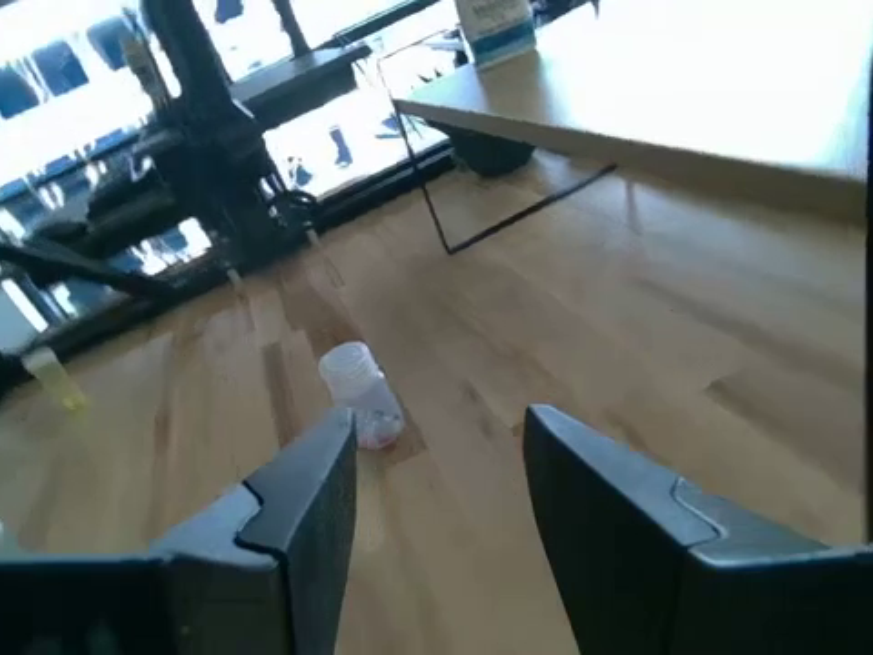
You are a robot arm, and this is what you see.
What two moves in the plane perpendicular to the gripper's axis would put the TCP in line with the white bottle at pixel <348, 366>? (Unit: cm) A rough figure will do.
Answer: Left 4cm, down 9cm
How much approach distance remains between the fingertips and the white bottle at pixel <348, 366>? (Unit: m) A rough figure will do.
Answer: Approximately 0.22m
